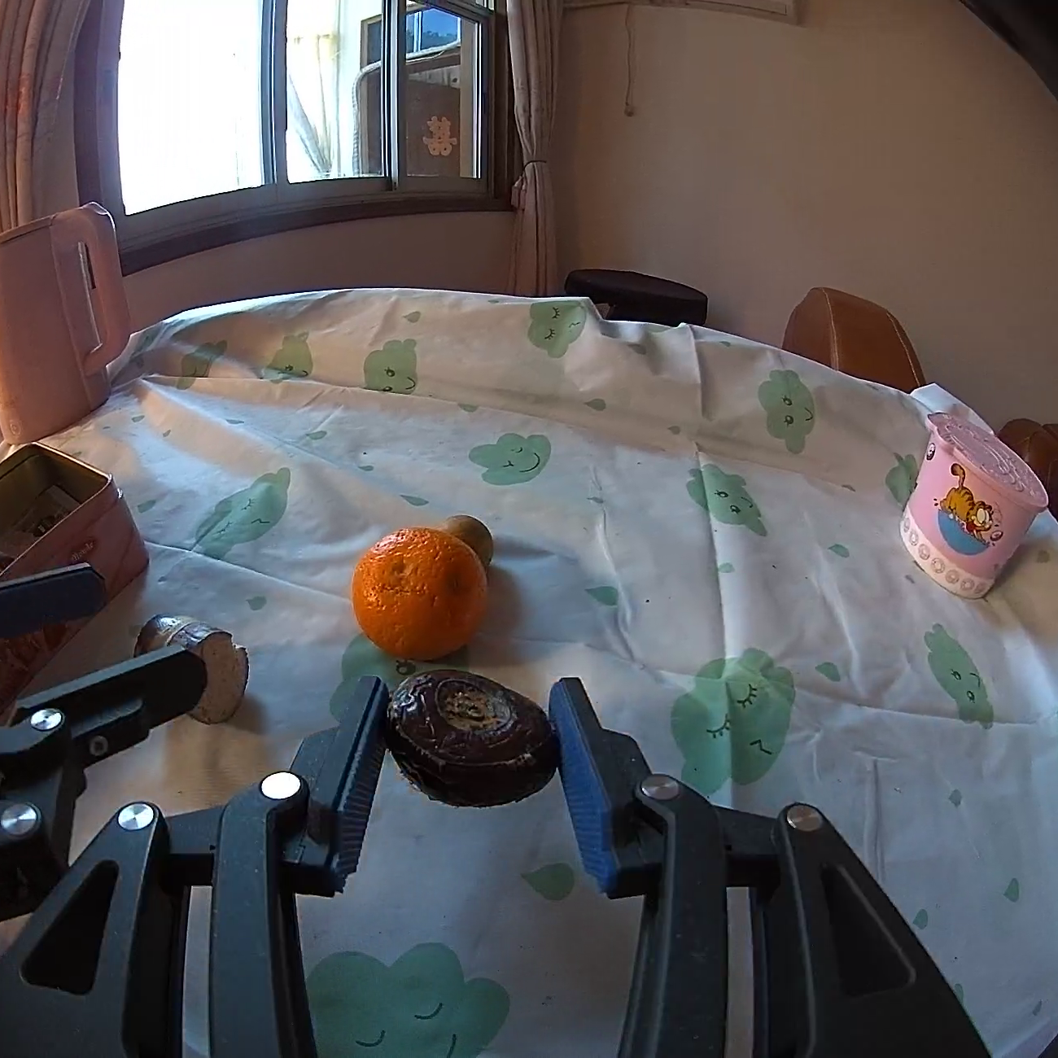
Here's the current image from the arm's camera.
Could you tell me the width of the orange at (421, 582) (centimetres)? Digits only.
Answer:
4.6
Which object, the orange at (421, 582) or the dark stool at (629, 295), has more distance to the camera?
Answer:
dark stool
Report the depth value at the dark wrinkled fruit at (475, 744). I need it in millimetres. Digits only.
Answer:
103
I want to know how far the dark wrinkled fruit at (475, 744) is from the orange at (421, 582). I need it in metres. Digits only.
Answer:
0.066
